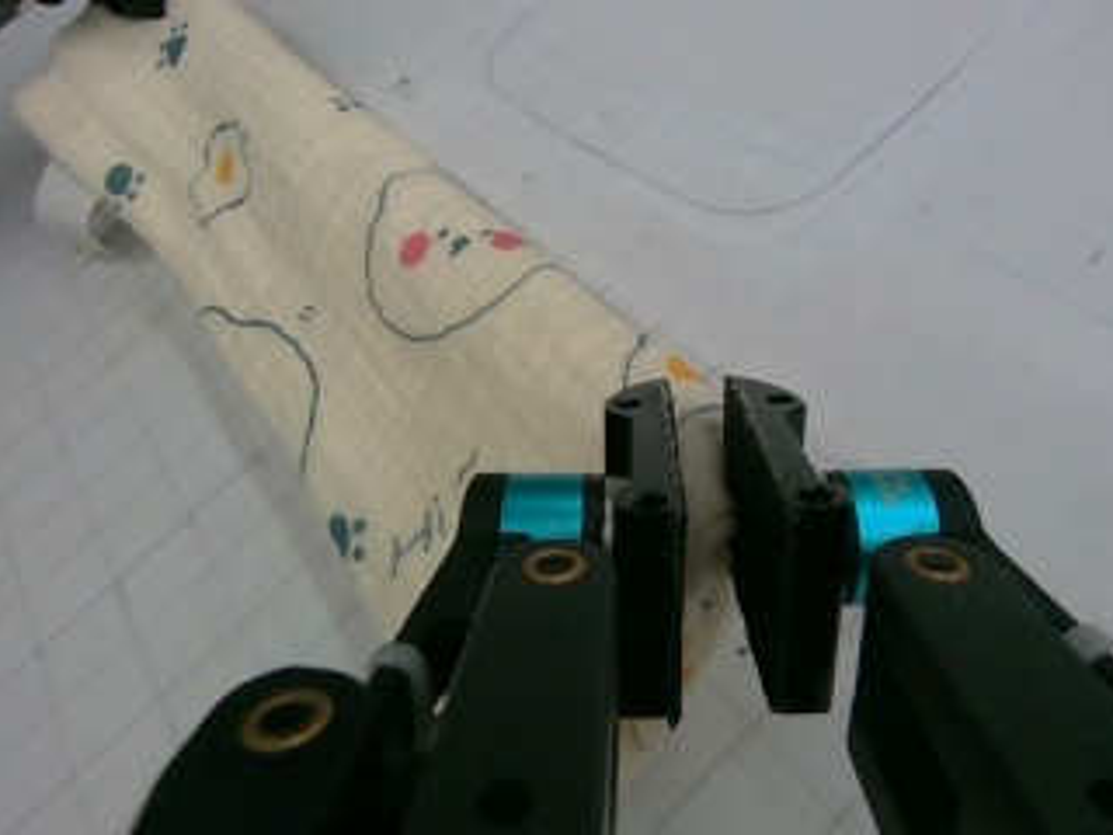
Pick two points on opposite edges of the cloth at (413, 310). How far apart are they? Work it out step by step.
Physical span ~ 7.7 cm
Edges: (296, 460), (492, 212)
Apparent span = sqrt((492 - 296)**2 + (460 - 212)**2) = 316 px
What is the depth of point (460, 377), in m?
0.137
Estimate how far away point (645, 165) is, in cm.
20.9
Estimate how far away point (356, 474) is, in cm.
16.2
